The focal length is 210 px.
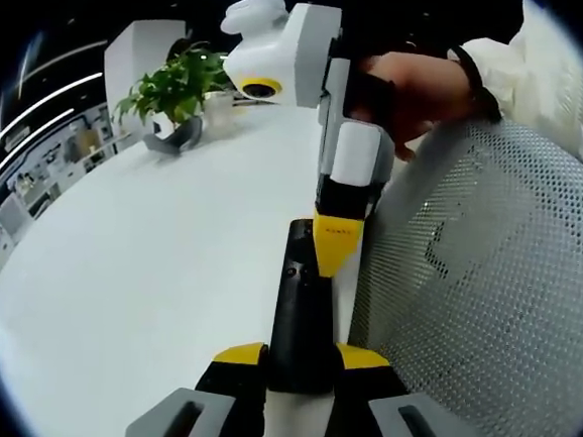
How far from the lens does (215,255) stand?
186 mm

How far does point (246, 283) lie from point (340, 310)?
0.075 metres

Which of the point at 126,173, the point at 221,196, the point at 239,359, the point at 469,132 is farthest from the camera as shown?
the point at 126,173

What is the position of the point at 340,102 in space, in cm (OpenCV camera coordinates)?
(2.1, -5.3, 8.5)

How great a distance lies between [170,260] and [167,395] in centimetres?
12.7

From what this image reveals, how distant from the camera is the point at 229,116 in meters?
0.557

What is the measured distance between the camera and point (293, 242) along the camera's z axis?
0.164 meters

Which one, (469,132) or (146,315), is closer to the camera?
(469,132)

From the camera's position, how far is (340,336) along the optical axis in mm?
115

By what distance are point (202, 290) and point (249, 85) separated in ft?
0.499

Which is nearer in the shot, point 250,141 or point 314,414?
point 314,414

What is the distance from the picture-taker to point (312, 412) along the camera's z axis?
80 mm

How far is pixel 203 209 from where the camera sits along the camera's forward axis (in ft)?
0.825

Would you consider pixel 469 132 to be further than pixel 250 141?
No

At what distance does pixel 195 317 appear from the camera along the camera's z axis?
0.134 metres

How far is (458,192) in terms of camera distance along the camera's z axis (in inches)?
4.20

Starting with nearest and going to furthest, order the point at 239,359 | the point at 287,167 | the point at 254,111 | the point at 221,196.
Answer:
the point at 239,359
the point at 221,196
the point at 287,167
the point at 254,111

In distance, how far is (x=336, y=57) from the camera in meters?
0.081

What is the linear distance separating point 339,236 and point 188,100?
0.584 meters

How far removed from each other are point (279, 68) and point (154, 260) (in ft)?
0.655

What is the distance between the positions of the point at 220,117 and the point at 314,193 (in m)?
0.441

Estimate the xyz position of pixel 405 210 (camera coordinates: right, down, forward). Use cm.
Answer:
(9.4, -0.8, 15.8)

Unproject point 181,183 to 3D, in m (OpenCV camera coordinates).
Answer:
(-0.188, -0.063, 0.326)
